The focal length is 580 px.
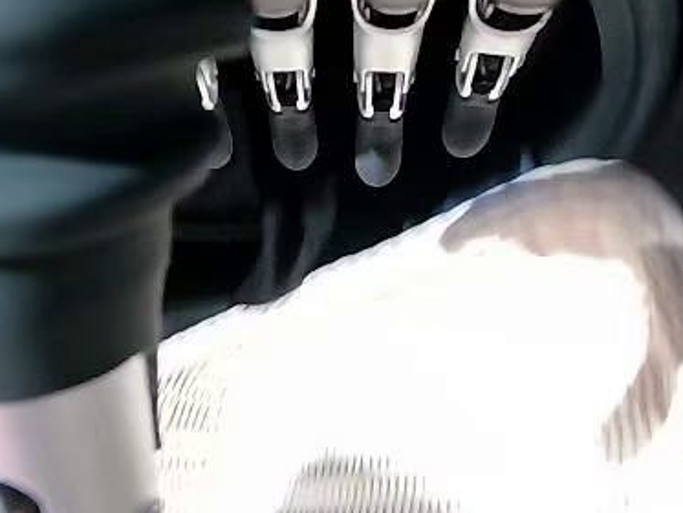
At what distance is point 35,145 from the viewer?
0.050m

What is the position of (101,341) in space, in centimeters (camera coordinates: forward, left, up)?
(6.1, 2.6, -0.9)

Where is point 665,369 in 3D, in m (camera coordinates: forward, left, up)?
(0.188, -0.102, -0.036)

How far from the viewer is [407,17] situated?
0.143 m

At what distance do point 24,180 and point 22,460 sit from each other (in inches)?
1.33

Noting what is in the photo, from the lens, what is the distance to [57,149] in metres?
0.051

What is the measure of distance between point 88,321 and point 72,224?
12 mm

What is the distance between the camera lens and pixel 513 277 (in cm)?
21.2

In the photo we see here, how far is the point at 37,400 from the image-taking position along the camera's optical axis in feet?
0.195

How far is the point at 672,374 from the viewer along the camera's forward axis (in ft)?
0.614

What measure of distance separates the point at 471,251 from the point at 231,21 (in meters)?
0.178

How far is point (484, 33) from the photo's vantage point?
14.0 centimetres

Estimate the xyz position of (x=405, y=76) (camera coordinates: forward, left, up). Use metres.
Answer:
(0.160, -0.017, 0.047)

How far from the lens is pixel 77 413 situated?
0.204 feet

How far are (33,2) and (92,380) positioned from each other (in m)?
0.038

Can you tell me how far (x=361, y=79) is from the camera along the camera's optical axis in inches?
6.40
